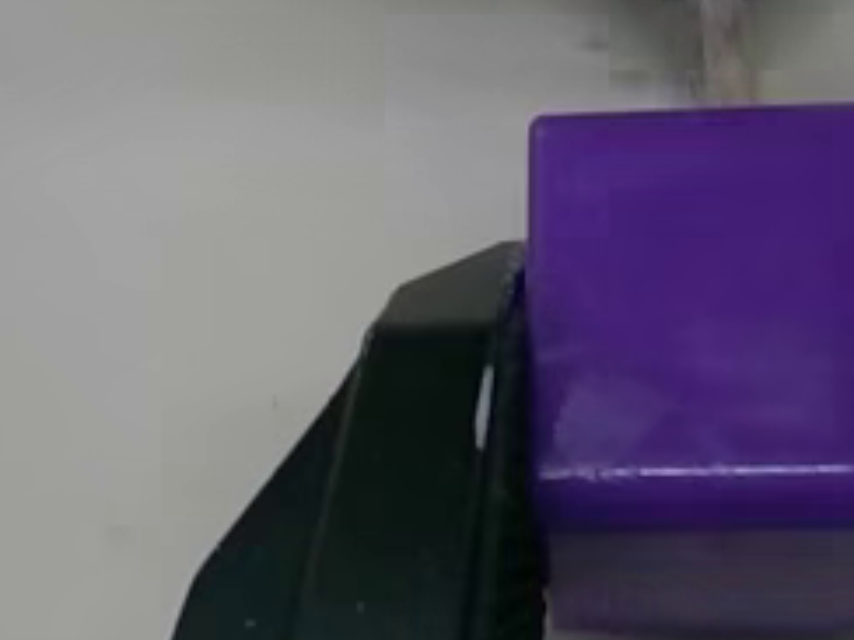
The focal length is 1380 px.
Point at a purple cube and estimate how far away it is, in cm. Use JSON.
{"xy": [768, 306], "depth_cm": 8.2}
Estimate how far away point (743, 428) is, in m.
0.078
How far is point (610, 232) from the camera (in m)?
0.086
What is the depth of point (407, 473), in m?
0.068
